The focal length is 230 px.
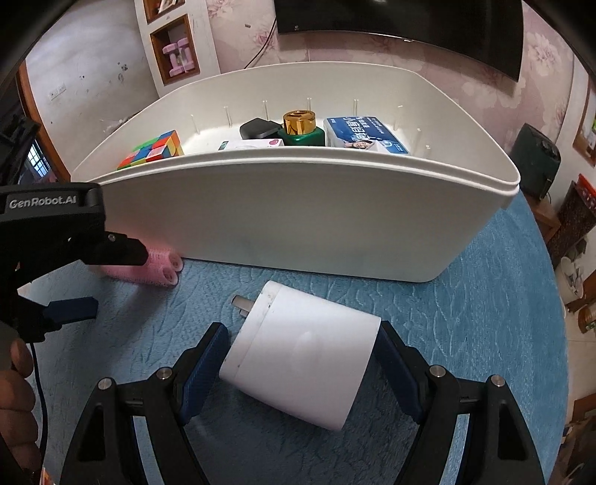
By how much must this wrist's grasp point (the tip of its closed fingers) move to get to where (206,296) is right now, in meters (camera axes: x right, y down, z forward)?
(-0.060, -0.016, 0.006)

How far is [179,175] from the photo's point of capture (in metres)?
0.078

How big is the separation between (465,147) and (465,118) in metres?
0.020

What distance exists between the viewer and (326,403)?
0.238 ft

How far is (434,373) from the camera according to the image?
69 mm

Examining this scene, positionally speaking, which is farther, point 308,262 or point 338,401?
point 308,262

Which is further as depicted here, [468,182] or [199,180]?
[199,180]

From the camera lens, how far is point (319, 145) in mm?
199

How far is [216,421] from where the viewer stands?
9.3cm

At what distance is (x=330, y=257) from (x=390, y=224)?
0.128ft

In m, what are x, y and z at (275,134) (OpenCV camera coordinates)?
(-0.027, -0.131, 0.207)

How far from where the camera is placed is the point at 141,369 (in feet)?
0.354

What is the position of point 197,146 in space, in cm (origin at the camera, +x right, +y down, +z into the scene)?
(-14.0, -15.7, 25.6)

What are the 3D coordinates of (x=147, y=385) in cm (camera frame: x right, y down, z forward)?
(-5.6, 4.4, 6.0)

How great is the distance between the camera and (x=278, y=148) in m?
0.065

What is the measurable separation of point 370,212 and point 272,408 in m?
0.100

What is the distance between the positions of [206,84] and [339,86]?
17.8 cm

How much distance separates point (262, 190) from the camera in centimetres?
8.1

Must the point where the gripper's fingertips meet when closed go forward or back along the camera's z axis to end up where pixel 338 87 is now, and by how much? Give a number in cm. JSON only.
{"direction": "forward", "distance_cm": 8.6}

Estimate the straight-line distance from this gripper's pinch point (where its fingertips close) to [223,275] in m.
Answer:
0.061

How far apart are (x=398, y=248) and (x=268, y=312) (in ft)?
0.212

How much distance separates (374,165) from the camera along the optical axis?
63mm

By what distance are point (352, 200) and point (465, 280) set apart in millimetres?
108

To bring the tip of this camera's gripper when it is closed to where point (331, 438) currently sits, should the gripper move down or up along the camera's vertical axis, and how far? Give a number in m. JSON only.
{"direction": "down", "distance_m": 0.047}

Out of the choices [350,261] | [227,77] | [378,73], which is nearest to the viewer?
[350,261]

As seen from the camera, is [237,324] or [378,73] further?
[378,73]

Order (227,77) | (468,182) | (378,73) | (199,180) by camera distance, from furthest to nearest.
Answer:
(227,77) > (378,73) > (199,180) > (468,182)
